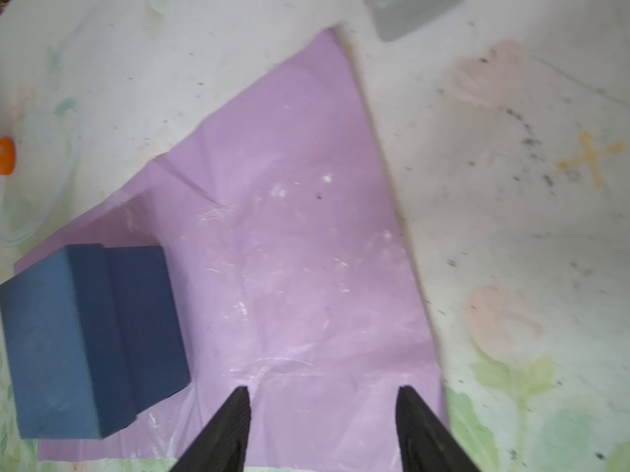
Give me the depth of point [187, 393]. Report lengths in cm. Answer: Somewhere near 24 centimeters.
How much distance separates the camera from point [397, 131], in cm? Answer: I'd say 17 centimeters.
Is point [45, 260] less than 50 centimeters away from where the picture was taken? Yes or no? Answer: Yes.
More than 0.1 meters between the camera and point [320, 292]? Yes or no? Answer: Yes.
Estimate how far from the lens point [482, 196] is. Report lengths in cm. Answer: That's 15 centimeters.
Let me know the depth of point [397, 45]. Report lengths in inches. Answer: Looks like 7 inches.
